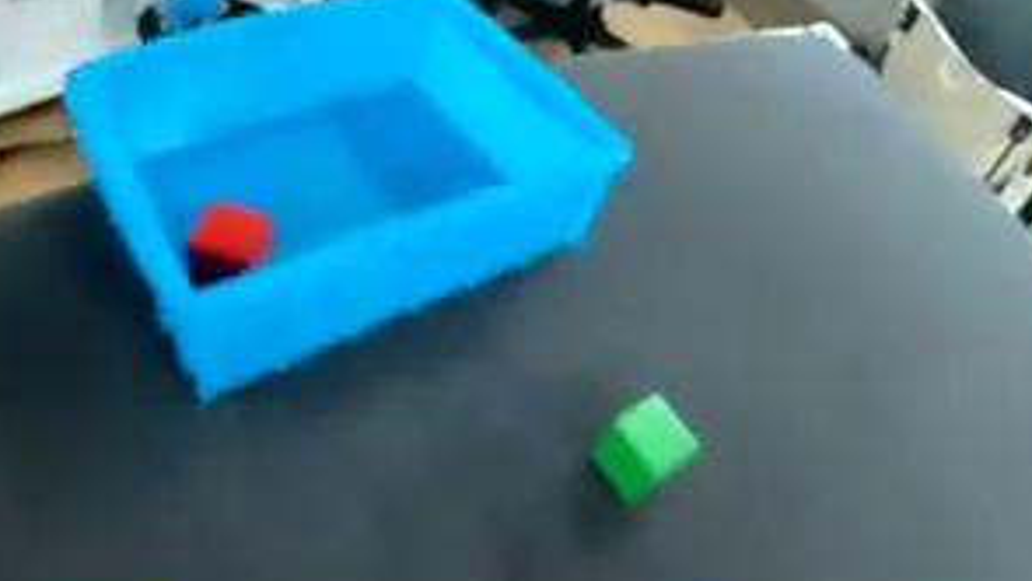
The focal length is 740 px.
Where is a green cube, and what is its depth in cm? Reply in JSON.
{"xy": [641, 449], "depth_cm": 30.0}
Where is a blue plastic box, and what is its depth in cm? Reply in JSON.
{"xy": [418, 159], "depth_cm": 40.9}
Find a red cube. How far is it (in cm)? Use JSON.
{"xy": [229, 239], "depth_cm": 31.2}
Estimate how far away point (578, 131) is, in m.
0.36
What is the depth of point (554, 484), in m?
0.32
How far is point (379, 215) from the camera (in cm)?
38.0
